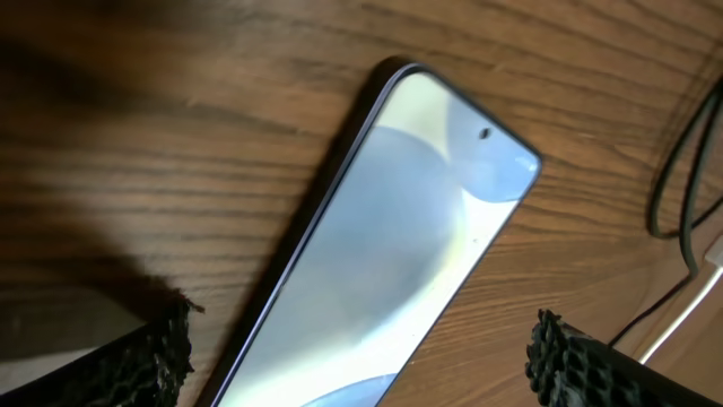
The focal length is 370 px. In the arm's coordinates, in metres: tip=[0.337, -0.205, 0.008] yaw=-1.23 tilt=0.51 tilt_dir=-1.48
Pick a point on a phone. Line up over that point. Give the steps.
Phone: at (427, 175)
Going straight down, the gripper lands at: (330, 288)
Gap right in the image ≈ 0.032 m
Gap up in the image ≈ 0.030 m
Image right, in the arm's axes = (cos(yaw), sin(yaw)) = (cos(-1.23), sin(-1.23)) = (0.334, -0.942)
Image up, in the arm's axes = (-sin(yaw), cos(yaw)) = (0.942, 0.334)
Move = gap right · image right + gap up · image up = 0.032 · (0.334, -0.942) + 0.030 · (0.942, 0.334) = (0.039, -0.020) m
Target = tip + move = (0.337, -0.205) + (0.039, -0.020) = (0.376, -0.225) m
Distance to move = √(0.039² + (-0.020)²) = 0.044 m
Already lined up (within 0.02 m)? 0.044 ≥ 0.02, so no
